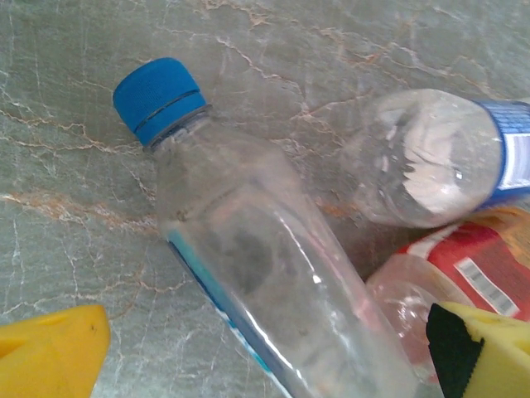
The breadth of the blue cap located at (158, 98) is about 2.9 cm.
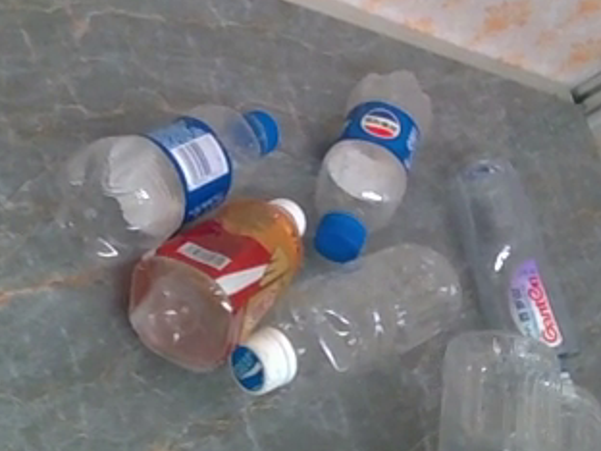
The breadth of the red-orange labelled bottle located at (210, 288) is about 6.3 cm.
